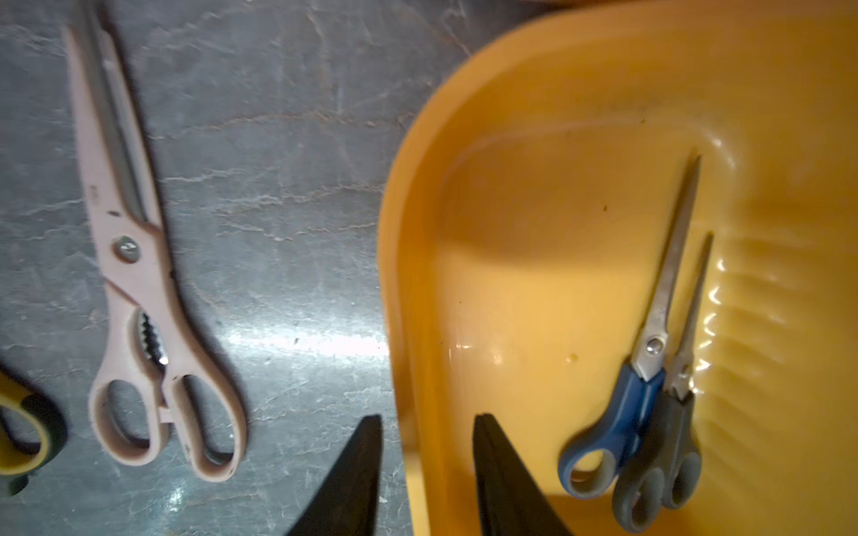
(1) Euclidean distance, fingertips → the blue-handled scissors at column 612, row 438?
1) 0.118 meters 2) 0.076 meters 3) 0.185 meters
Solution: 1
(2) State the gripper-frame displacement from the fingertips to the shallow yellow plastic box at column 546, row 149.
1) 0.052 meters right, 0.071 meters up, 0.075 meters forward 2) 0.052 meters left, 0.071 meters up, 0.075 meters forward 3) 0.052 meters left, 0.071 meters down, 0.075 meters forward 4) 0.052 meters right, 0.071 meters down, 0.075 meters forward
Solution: 1
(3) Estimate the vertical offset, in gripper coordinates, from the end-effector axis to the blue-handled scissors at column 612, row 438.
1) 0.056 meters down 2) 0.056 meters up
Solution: 1
